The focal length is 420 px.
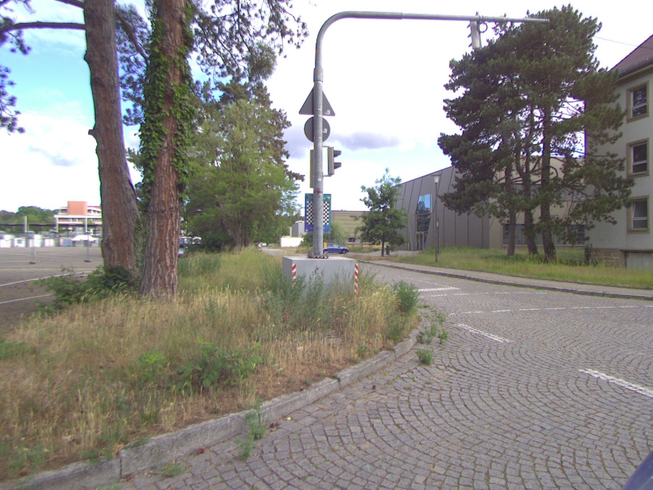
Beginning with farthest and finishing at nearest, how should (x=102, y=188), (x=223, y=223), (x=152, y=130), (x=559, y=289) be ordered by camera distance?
(x=223, y=223) → (x=559, y=289) → (x=102, y=188) → (x=152, y=130)

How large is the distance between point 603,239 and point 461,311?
26126 mm

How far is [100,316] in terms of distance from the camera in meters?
6.95

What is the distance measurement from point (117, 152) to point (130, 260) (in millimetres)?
2138

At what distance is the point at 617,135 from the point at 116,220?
2633 cm

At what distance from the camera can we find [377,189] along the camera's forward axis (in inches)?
1454

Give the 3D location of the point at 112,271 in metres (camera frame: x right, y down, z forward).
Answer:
(-4.36, 0.52, 8.65)

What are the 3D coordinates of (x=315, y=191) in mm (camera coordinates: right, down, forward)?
(-244, -1129, 9286)

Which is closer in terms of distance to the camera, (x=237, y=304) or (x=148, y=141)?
(x=237, y=304)

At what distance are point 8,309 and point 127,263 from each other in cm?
227

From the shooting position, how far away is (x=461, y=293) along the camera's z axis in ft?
40.2

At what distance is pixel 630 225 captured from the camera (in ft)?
89.8

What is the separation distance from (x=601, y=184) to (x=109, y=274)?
86.8ft

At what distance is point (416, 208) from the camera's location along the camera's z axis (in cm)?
5920

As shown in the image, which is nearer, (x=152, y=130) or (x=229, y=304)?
(x=229, y=304)

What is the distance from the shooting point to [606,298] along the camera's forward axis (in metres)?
11.3

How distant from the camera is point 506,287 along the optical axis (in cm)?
1389

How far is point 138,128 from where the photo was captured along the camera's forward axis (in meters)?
7.89

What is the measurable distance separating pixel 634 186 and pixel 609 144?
11.4ft

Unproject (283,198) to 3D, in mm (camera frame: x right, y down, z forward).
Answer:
(-3614, -3853, 36066)

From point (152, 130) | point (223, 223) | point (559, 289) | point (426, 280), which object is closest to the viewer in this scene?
point (152, 130)

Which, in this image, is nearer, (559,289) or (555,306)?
(555,306)

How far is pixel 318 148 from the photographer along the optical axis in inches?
363
